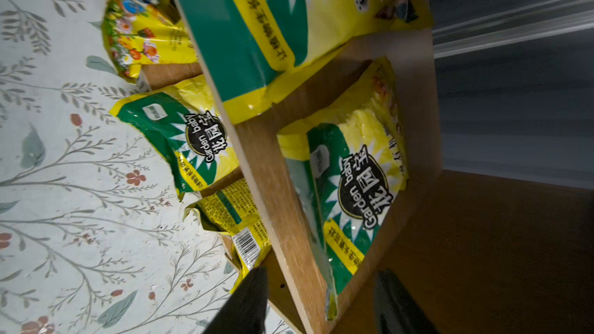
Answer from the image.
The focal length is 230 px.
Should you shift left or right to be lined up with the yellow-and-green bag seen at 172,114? Left, no doubt.
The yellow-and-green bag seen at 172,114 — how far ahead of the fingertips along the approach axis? 0.132 meters more.
